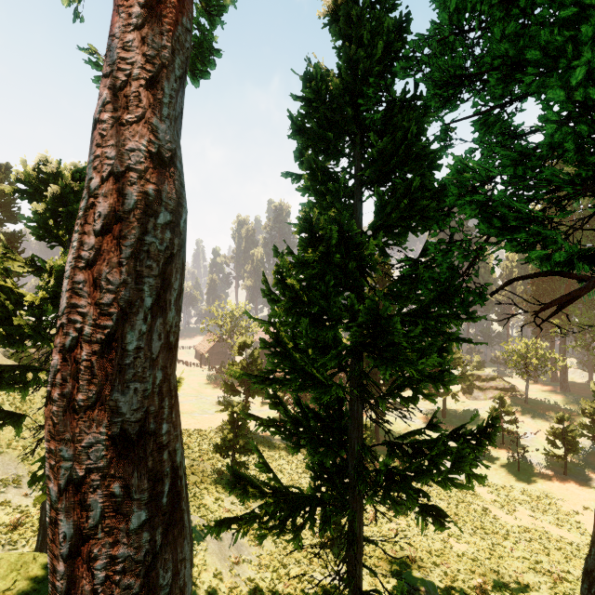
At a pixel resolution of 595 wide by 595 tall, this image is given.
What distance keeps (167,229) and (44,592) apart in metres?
6.96

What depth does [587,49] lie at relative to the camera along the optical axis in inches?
157

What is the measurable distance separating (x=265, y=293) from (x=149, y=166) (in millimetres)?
6282

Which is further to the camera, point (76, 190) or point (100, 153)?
point (76, 190)

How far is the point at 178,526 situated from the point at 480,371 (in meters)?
60.2

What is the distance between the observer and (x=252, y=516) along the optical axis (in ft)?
28.1

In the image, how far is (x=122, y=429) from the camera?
3410 mm

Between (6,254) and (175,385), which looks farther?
(6,254)

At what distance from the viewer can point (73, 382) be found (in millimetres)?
3312

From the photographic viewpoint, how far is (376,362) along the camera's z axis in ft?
24.2

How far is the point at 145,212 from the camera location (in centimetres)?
377

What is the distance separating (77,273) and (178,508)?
3.20 metres

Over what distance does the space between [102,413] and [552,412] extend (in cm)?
5675

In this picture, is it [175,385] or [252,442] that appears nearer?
[175,385]

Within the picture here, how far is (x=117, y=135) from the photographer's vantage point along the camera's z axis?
12.5 ft

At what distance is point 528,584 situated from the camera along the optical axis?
641 inches

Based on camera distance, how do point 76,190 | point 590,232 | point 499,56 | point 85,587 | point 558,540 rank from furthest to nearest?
point 590,232 > point 558,540 > point 76,190 > point 499,56 > point 85,587

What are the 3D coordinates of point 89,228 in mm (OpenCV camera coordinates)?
(-2507, -836, 3590)

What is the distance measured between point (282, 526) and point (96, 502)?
23.2ft

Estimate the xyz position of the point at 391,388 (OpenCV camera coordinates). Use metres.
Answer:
(3.26, 3.13, 10.28)

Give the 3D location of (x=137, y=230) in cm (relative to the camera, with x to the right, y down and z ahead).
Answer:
(-198, -83, 368)

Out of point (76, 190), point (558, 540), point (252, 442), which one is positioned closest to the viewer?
point (252, 442)

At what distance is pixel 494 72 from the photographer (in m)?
7.42
